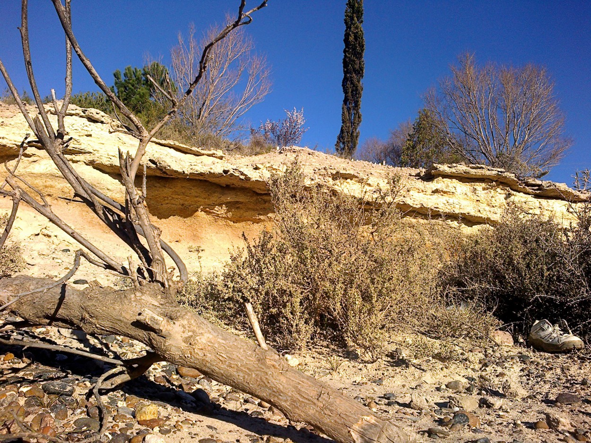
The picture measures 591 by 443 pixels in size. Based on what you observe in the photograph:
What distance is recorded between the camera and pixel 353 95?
18.4 meters

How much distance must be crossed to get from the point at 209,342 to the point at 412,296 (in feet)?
9.28

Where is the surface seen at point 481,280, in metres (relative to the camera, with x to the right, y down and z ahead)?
(2.64, 0.84, 5.69)

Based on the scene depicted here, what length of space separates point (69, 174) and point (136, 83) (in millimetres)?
15317

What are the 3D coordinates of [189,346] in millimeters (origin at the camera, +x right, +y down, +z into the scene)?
(-596, 705, 2254)

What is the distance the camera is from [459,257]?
6.48m

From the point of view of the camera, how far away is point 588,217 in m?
5.25

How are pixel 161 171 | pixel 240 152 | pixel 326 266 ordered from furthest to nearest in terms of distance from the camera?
pixel 240 152, pixel 161 171, pixel 326 266

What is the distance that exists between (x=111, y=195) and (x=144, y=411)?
16.8ft

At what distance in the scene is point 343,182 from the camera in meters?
7.20

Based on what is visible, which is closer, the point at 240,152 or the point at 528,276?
the point at 528,276

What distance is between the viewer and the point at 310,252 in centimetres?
434

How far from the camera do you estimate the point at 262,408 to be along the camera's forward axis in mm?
2779

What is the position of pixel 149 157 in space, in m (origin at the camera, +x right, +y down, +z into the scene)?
(-2.35, -1.03, 6.43)

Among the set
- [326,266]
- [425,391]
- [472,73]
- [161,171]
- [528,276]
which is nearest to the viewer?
[425,391]

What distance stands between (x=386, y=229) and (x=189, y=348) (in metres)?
2.94

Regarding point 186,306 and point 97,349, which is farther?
point 186,306

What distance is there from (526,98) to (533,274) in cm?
1147

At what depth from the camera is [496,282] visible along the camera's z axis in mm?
5516

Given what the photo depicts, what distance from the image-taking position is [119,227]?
2.79 metres

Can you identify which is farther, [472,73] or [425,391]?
[472,73]

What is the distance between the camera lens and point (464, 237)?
739cm

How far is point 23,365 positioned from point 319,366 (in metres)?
2.34
